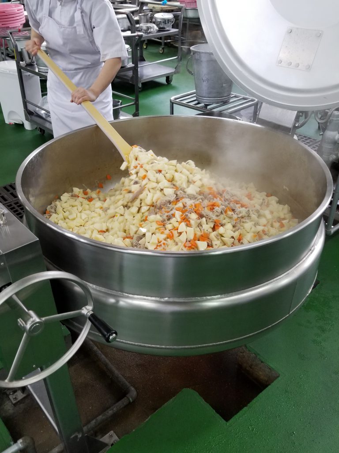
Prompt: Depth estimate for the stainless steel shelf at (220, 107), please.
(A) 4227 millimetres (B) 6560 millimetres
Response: (A)

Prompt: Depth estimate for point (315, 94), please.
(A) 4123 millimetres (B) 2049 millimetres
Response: (B)

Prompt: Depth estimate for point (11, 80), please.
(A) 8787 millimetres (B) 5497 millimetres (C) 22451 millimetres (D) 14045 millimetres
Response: (B)

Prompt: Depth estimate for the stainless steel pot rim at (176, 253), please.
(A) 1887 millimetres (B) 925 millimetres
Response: (A)

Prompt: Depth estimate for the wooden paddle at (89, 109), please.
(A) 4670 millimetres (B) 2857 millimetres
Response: (B)

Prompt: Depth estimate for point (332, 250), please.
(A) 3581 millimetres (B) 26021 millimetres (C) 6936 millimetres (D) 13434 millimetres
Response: (A)

